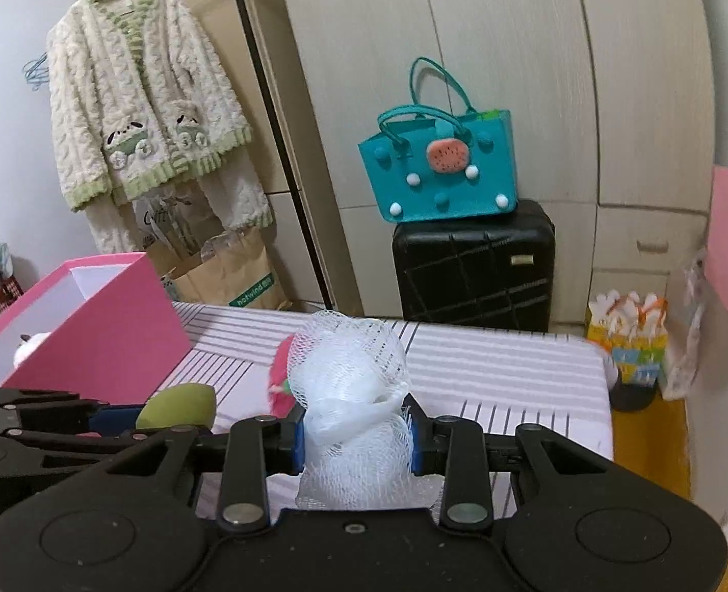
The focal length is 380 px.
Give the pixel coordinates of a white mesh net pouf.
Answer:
(353, 373)

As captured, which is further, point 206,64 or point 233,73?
point 233,73

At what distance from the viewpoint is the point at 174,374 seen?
12.58 inches

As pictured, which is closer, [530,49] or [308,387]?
[308,387]

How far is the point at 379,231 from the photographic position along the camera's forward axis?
103.9cm

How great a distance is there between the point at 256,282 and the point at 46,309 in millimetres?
829

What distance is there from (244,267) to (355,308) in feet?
1.28

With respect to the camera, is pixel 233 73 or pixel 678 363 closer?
pixel 678 363

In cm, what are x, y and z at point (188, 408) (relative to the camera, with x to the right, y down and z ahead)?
(-9.8, 6.2, 18.9)

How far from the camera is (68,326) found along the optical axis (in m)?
0.22

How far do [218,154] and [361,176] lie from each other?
0.43 meters

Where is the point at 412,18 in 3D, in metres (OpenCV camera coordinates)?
(0.114, -0.635, 0.692)

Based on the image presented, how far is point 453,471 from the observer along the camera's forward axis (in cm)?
7.0

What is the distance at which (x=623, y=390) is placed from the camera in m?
0.88

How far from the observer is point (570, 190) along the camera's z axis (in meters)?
0.80

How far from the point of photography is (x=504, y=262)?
2.401 ft

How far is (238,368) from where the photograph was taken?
0.31 meters

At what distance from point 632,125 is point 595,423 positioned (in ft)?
2.67
